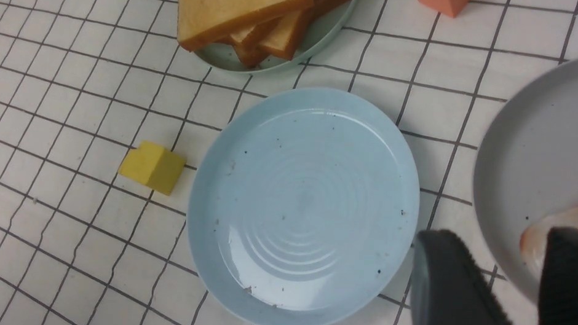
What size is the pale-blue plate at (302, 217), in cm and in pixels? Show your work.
Actual size ≈ 18.5 cm
Edges: (228, 310), (377, 109)
Size in the image = sqrt((377 - 228)^2 + (310 - 109)^2) = 250 px
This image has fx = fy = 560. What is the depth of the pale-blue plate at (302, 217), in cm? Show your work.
Depth = focal length * actual size / size in the image = 560 * 18.5 / 250 = 41.4 cm
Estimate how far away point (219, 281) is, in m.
0.426
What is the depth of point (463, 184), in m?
0.389
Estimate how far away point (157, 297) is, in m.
0.455
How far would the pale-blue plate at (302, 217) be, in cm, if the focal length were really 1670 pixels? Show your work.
Depth = focal length * actual size / size in the image = 1670 * 18.5 / 250 = 123.6 cm
